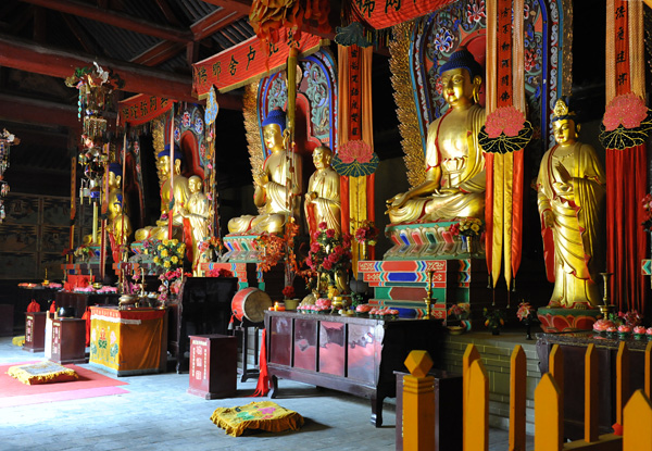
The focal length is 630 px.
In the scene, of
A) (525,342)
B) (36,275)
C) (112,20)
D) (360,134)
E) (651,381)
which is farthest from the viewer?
(36,275)

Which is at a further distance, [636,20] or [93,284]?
[93,284]

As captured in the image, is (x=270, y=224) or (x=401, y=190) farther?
(x=401, y=190)

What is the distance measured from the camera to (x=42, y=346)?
7.74 m

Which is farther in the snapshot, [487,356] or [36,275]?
[36,275]

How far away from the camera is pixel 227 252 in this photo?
326 inches

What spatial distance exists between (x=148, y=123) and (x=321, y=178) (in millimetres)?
5254

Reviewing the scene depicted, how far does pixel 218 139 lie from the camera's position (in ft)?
33.4

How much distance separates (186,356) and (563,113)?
163 inches

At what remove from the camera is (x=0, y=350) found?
7770 millimetres

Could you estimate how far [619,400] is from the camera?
7.06ft

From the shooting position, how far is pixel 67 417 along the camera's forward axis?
4.10 meters

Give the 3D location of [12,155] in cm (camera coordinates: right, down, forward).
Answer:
(-625, -139, 1259)

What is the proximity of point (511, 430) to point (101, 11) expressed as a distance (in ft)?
26.4

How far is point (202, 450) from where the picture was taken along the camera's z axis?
3369mm

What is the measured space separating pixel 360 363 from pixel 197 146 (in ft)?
21.8

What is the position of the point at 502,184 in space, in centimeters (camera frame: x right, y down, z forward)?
(146, -34, 521)

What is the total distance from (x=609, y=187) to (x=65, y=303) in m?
7.33

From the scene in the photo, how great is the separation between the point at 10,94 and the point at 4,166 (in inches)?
85.7

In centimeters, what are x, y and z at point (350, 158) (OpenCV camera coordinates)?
(26, -72, 670)

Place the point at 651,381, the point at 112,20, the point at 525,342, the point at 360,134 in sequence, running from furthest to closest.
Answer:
the point at 112,20, the point at 360,134, the point at 525,342, the point at 651,381

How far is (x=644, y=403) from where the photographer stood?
126 cm

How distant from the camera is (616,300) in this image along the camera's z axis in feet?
14.4
